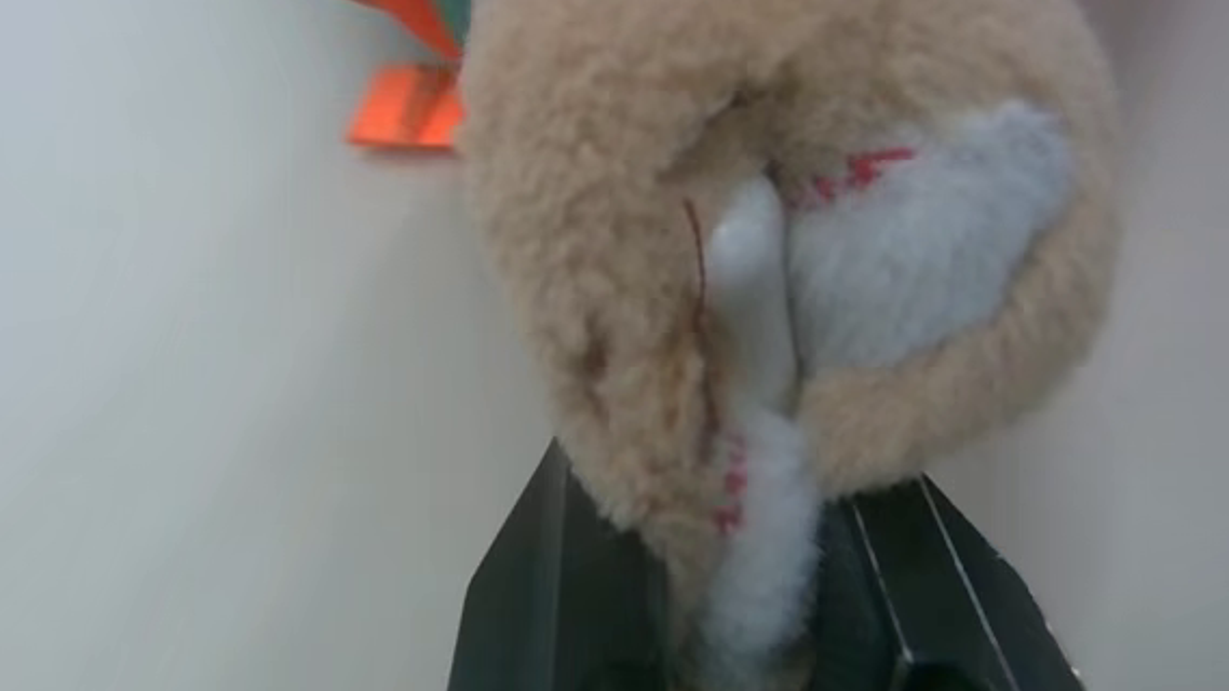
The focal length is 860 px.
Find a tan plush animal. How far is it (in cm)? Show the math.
Position in the image: (789, 139)
Endpoints: (497, 267), (1111, 267)
Span in pixels = 1111 − 497 = 614 px
Real span ≈ 4.7 cm
Depth = focal length × real span ÷ span in pixels = 860 × 4.7 ÷ 614 = 6.6 cm
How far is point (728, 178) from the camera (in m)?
0.063
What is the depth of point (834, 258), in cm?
6.3
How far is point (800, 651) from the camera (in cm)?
7.0
